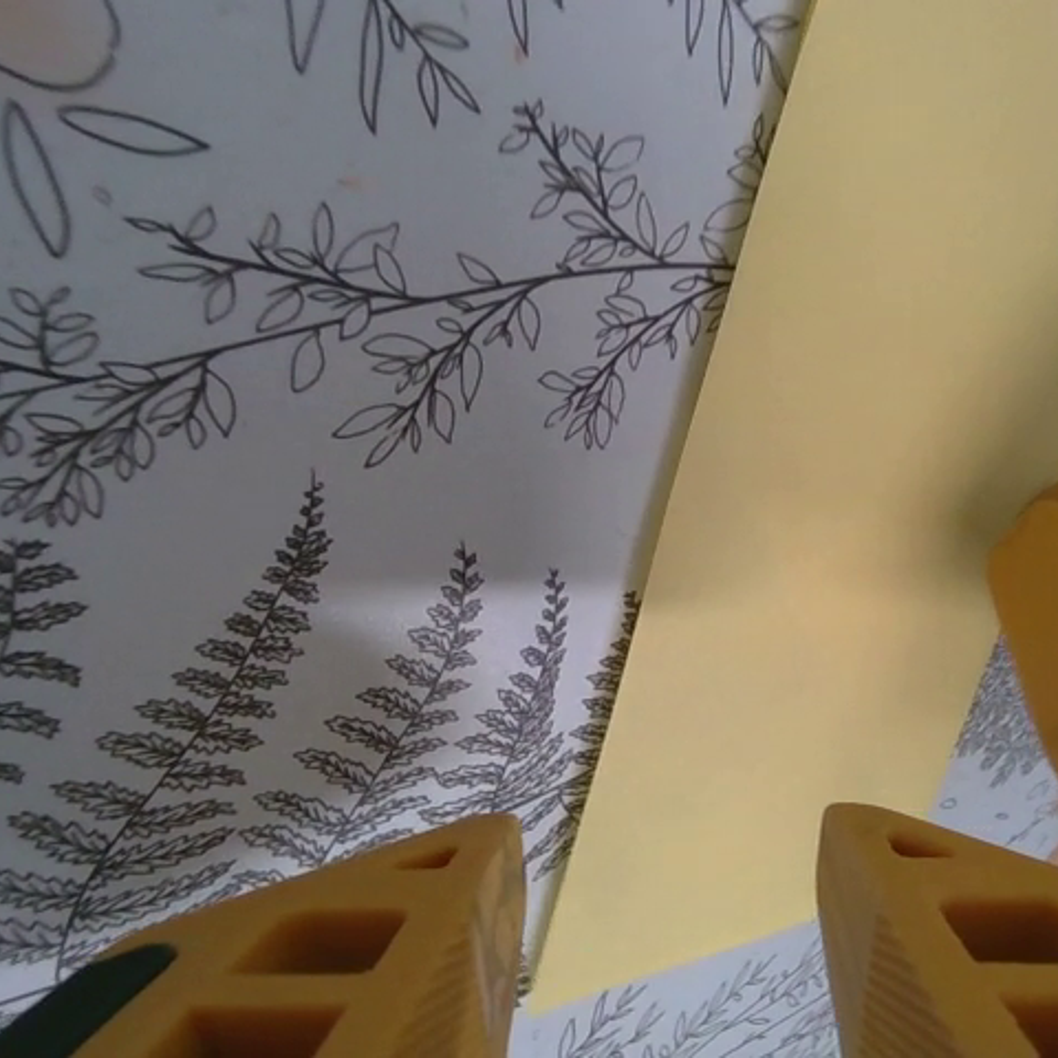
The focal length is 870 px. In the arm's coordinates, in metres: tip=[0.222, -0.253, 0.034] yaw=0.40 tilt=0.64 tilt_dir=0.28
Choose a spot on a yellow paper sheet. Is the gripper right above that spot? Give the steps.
Yellow paper sheet: pixel (995, 166)
Spot straight below the gripper: (550, 721)
Gap right in the image ~ 0.074 m
Gap up in the image ~ 0.061 m
Image right, in the arm's axes = (cos(yaw), sin(yaw)) = (cos(0.40), sin(0.40)) = (0.921, 0.389)
Image up, in the arm's axes = (-sin(yaw), cos(yaw)) = (-0.389, 0.921)
Move = gap right * image right + gap up * image up = 0.074 * (0.921, 0.389) + 0.061 * (-0.389, 0.921) = (0.044, 0.085) m
New position = tip + move = (0.222, -0.253) + (0.044, 0.085) = (0.266, -0.168) m
Distance to move = sqrt(0.044**2 + 0.085**2) = 0.096 m
Lined up (within 0.02 m)? 0.096 >= 0.02, so no
